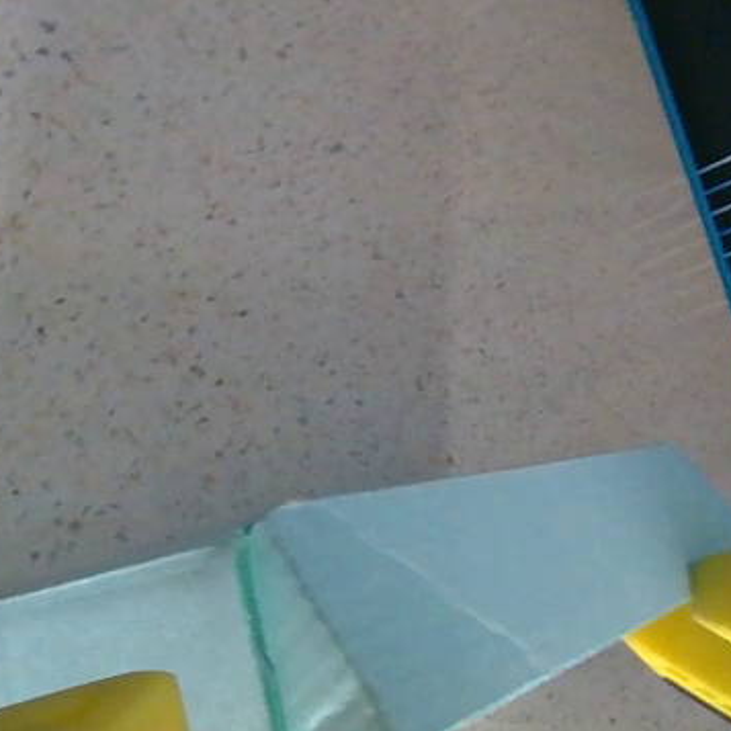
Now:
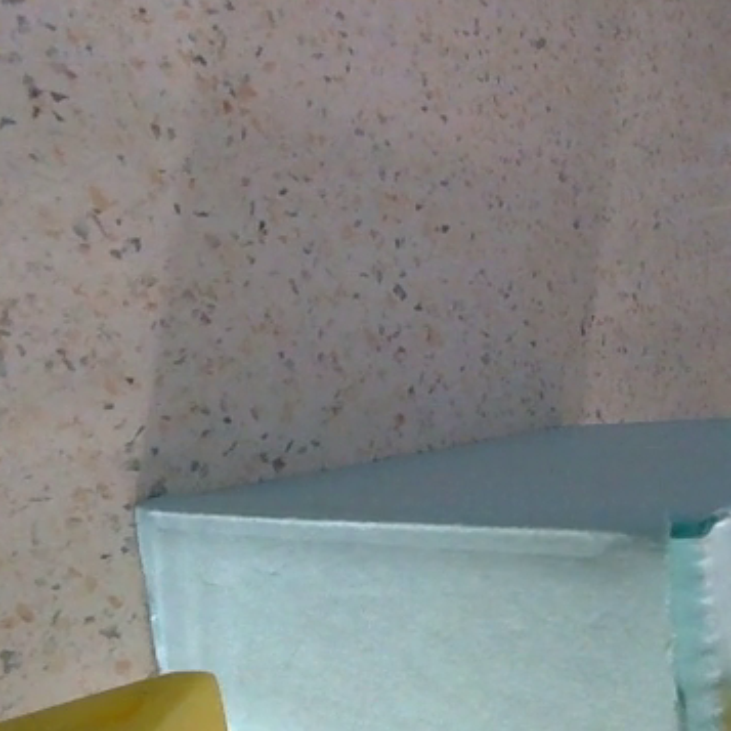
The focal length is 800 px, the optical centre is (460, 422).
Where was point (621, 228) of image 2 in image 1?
[456, 292]
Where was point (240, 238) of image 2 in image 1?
[18, 343]
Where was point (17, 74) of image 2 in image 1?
out of view
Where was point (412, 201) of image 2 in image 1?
[203, 295]
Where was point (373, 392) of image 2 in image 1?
[175, 458]
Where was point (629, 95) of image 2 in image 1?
[449, 178]
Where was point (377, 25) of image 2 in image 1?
[150, 157]
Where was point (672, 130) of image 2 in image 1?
[508, 201]
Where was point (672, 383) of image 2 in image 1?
[542, 425]
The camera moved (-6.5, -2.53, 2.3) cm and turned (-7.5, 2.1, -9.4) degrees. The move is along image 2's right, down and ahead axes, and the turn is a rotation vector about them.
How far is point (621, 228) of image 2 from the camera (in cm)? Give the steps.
In image 1: (456, 292)
Lens distortion: small
Without the rotation = (456, 292) rotated by (7.5, -2.1, 9.4) degrees = (457, 181)
Shift in x = 457 - 621 = -164 px
Pixels from centre = 457 - 460 = -3 px
Depth = (focal length · move right - pixels from centre · move ahead) / shift = (800 · (-6.5) - (-3) · 2.3) / (-164) = (-5200 - (-6.9)) / (-164) = -5193.1 / (-164) = 31.7 cm
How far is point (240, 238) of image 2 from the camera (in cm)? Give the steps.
In image 1: (18, 343)
Lens distortion: small
Without the rotation = (18, 343) rotated by (7.5, -2.1, 9.4) degrees = (-5, 155)
Shift in x = -5 - 240 = -245 px
Pixels from centre = -5 - 460 = -465 px
Depth = (focal length · move right - pixels from centre · move ahead) / shift = (800 · (-6.5) - (-465) · 2.3) / (-245) = (-5200 - (-1069.5)) / (-245) = -4130.5 / (-245) = 16.9 cm
